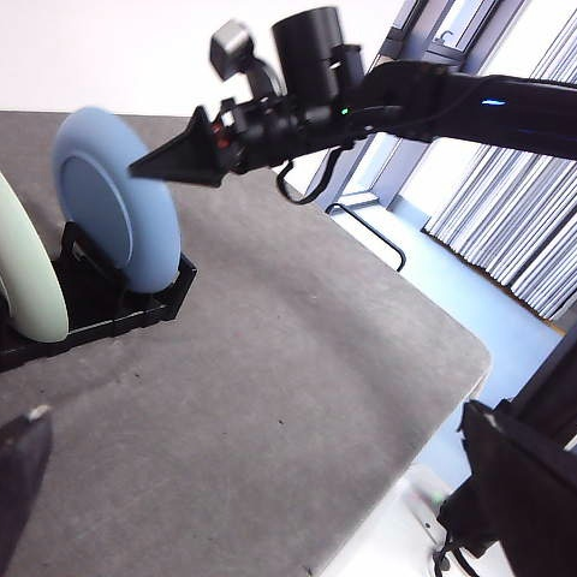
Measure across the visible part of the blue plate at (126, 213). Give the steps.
Physical size ≈ 18.4 cm
Edge pixels: (71, 115), (162, 289)
Size in the image = √((162 − 71)² + (289 − 115)²) = 196 px
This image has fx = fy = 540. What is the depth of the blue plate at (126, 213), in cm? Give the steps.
Distance = focal length × physical size ÷ size in the image = 540 × 18.4 ÷ 196 = 50.7 cm
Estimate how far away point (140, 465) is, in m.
0.485
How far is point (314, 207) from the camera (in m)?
1.114
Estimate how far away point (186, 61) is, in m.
1.078
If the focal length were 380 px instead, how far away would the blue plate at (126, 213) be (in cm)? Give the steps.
Distance = focal length × physical size ÷ size in the image = 380 × 18.4 ÷ 196 = 35.7 cm
